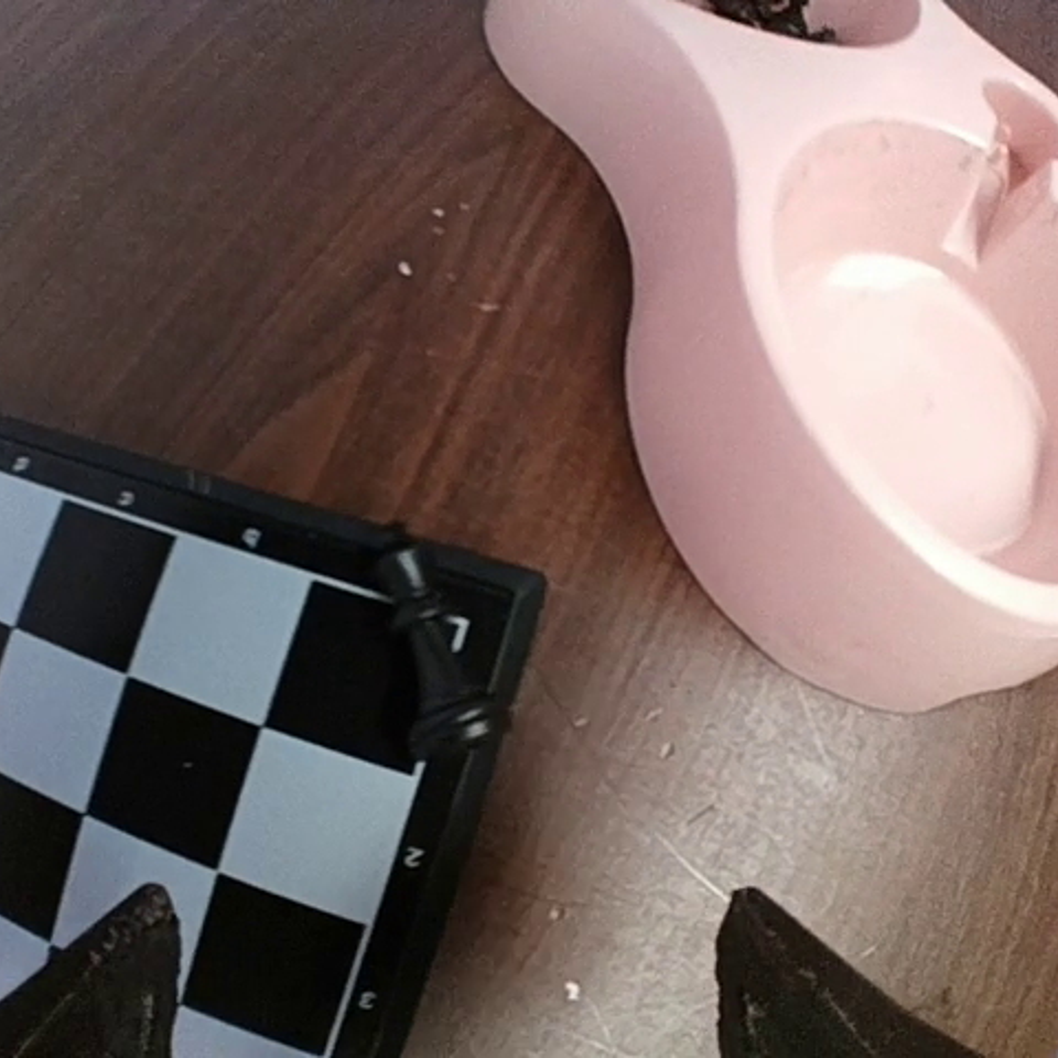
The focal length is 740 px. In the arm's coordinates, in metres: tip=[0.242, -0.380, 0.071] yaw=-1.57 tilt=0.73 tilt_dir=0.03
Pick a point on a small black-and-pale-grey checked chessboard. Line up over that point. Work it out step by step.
Small black-and-pale-grey checked chessboard: pixel (38, 673)
Where the gripper would land: (457, 889)
Gap right in the image ≈ -0.091 m
Gap up in the image ≈ 0.040 m
Image right, in the arm's axes = (cos(yaw), sin(yaw)) = (cos(-1.57), sin(-1.57)) = (0.001, -1.000)
Image up, in the arm's axes = (-sin(yaw), cos(yaw)) = (1.000, 0.001)
Move = gap right × image right + gap up × image up = -0.091 × (0.001, -1.000) + 0.040 × (1.000, 0.001) = (0.040, 0.091) m
Goal = tip + move = (0.242, -0.380) + (0.040, 0.091) = (0.282, -0.289) m
Distance to move = √(0.040² + 0.091²) = 0.099 m
Lined up already (within 0.02 m)? 0.099 ≥ 0.02, so no
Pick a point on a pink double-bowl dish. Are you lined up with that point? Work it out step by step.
Pink double-bowl dish: pixel (880, 325)
Where the gripper would land: (457, 889)
Gap right in the image ≈ 0.117 m
Gap up in the image ≈ 0.135 m
Image right, in the arm's axes = (cos(yaw), sin(yaw)) = (cos(-1.57), sin(-1.57)) = (0.001, -1.000)
Image up, in the arm's axes = (-sin(yaw), cos(yaw)) = (1.000, 0.001)
Move = gap right × image right + gap up × image up = 0.117 × (0.001, -1.000) + 0.135 × (1.000, 0.001) = (0.135, -0.117) m
Goal = tip + move = (0.242, -0.380) + (0.135, -0.117) = (0.377, -0.497) m
Distance to move = √(0.135² + (-0.117)²) = 0.179 m
Lined up (within 0.02 m)? 0.179 ≥ 0.02, so no
